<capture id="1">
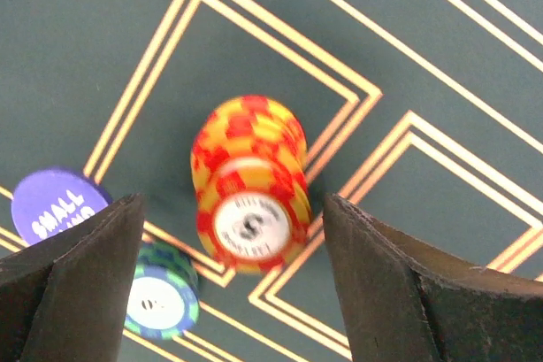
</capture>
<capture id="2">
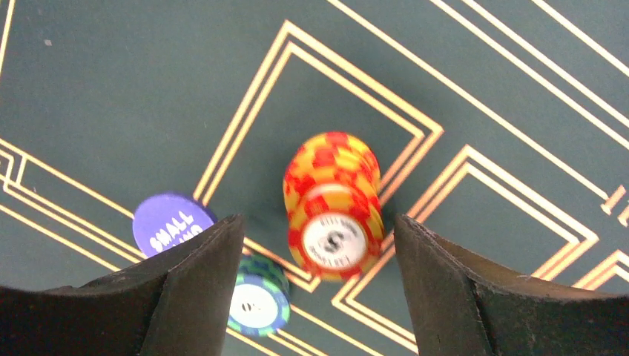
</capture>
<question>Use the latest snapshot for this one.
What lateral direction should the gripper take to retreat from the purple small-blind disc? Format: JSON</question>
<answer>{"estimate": "right"}</answer>
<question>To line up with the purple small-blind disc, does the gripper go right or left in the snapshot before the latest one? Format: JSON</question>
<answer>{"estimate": "left"}</answer>
